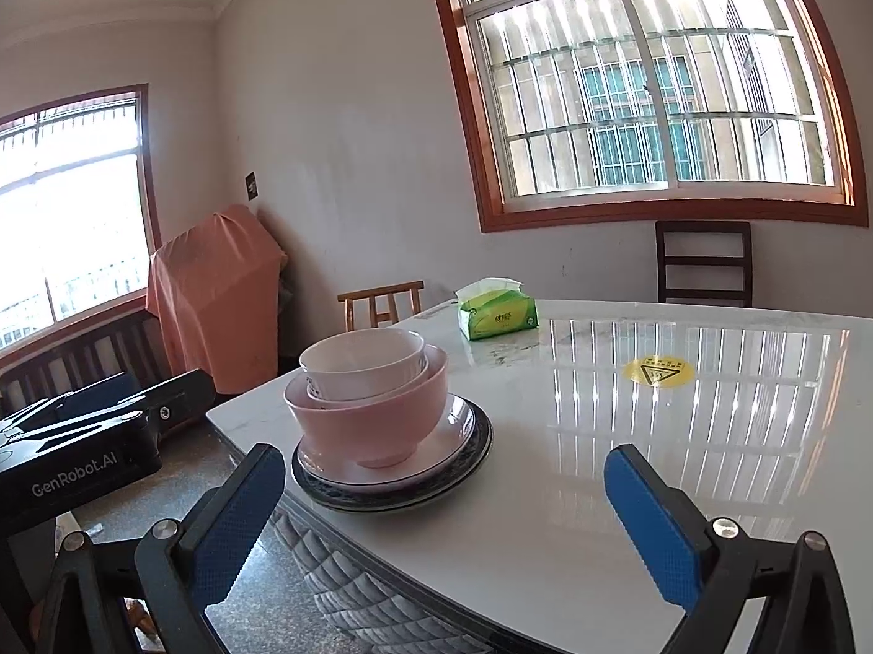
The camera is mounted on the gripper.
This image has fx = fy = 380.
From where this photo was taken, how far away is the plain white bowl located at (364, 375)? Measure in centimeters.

28.6 centimeters

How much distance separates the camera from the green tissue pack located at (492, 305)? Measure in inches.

26.8 inches

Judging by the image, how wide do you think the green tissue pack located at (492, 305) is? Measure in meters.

0.137 meters

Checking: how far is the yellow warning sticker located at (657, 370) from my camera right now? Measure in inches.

17.4 inches

